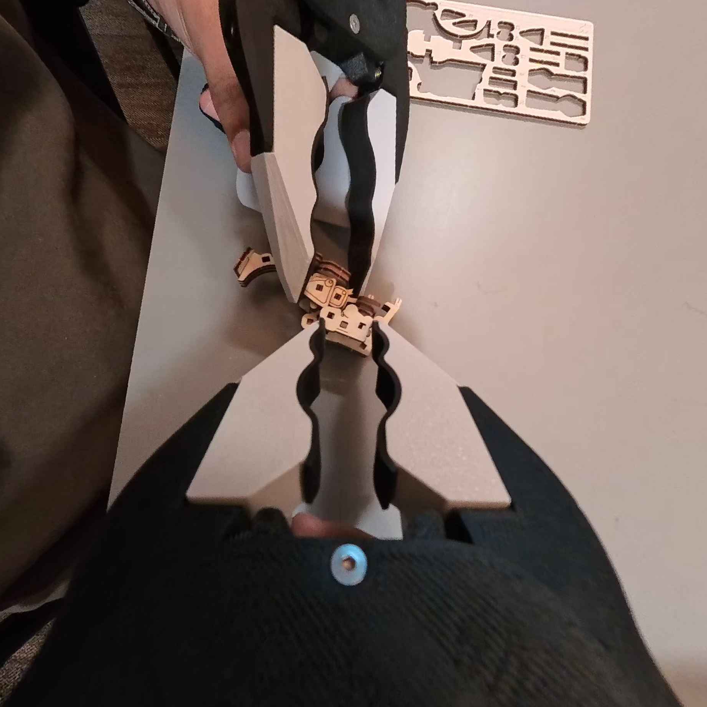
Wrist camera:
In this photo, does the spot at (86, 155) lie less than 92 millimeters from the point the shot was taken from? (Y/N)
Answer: N
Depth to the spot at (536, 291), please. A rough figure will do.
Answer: 19 centimeters
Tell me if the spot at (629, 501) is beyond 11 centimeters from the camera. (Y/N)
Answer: Y
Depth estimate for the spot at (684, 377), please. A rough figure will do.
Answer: 18 centimeters
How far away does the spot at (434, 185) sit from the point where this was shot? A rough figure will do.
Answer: 20 centimeters
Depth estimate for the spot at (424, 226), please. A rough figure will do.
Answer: 20 centimeters
